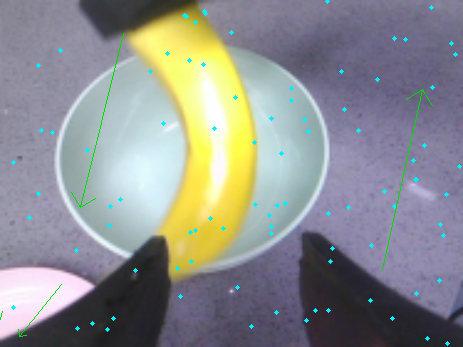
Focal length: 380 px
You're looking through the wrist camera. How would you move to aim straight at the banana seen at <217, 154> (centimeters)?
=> 0.6 left, 2.0 up
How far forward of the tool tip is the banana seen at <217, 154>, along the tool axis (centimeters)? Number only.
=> 6.1
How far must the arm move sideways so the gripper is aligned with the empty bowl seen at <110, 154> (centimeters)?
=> 9.9 left
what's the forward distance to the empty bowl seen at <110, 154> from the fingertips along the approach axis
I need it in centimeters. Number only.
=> 20.6
